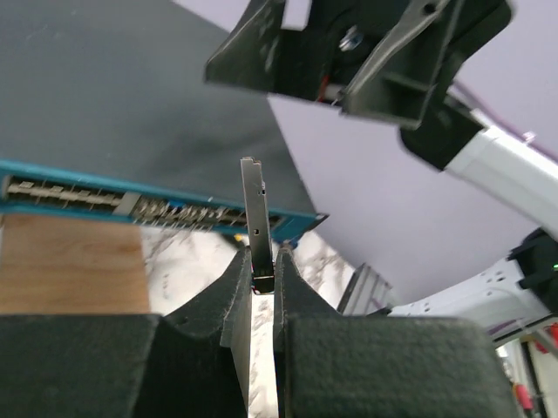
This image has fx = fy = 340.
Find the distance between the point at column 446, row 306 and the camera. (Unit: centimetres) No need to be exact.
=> 47 centimetres
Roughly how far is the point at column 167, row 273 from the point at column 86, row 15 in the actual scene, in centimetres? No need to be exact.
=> 36 centimetres
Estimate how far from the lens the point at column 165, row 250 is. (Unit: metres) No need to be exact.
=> 0.56 metres
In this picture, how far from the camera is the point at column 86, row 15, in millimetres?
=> 278 millimetres
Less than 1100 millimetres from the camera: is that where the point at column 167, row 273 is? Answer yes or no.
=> yes
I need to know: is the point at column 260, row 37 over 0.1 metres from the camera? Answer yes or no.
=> yes
